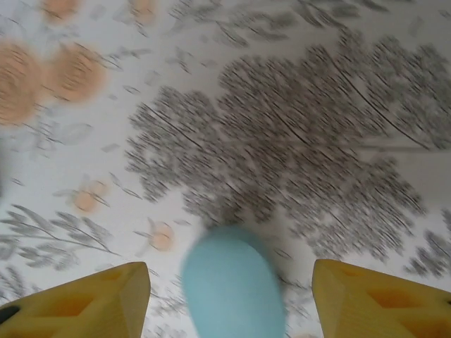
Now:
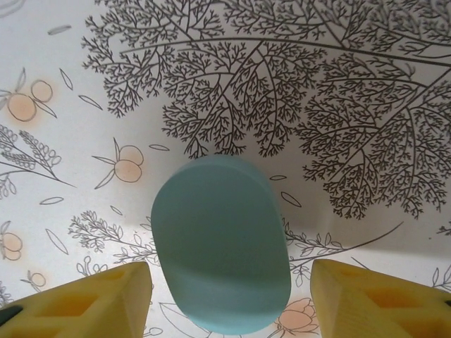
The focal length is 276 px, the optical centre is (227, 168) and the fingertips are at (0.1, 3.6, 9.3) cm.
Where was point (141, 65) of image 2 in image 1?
[166, 166]
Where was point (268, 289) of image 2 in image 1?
[270, 327]
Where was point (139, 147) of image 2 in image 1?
[167, 223]
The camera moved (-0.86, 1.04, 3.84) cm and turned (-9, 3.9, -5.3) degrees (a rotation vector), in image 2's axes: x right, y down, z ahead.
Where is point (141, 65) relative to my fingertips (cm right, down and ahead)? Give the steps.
Match in image 1: (166, 166)
Lens distortion: small
Corrected for the turn = (166, 166) rotated by (9, -3.9, 5.3) degrees = (147, 115)
Disparity in y = 115 − 65 = 50 px
Pixels from centre = 115 − 168 = -53 px
Depth = (focal length × move down − pixels from centre × move ahead) ÷ disparity = (276 × 1.04 − (-53) × 3.84) ÷ 50 = (287.04 − (-203.52)) ÷ 50 = 490.56 ÷ 50 = 9.8 cm
Right of the camera = (x − centre x) × depth ÷ focal length = (141 − 227) × 9.8 ÷ 276 = -3.1 cm
Down from the camera = (y − centre y) × depth ÷ focal length = (65 − 168) × 9.8 ÷ 276 = -3.7 cm
From the fingertips = (right, down, depth) − fingertips = (-3.1, -3.7, 9.8) − (0.1, 3.6, 9.3) = (-3.2, -7.3, 0.5) cm
Is that point where the fingertips would close? no
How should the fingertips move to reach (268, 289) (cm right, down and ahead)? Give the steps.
Match in image 1: (270, 327)
Lens distortion: small
Corrected for the turn = (270, 327) rotated by (9, -3.9, 5.3) degrees = (237, 275)
Disparity in x = 237 − 268 = -31 px
Pixels from centre = 237 − 227 = 10 px
Depth = (focal length × move right − pixels from centre × move ahead) ÷ disparity = (276 × (-0.86) − 10 × 3.84) ÷ (-31) = (-237.36 − 38.4) ÷ (-31) = -275.76 ÷ (-31) = 8.9 cm
Right of the camera = (x − centre x) × depth ÷ focal length = (268 − 227) × 8.9 ÷ 276 = 1.3 cm
Down from the camera = (y − centre y) × depth ÷ focal length = (289 − 168) × 8.9 ÷ 276 = 3.9 cm
From the fingertips = (right, down, depth) − fingertips = (1.3, 3.9, 8.9) − (0.1, 3.6, 9.3) = (1.2, 0.3, -0.4) cm
Is that point where the fingertips would close? yes
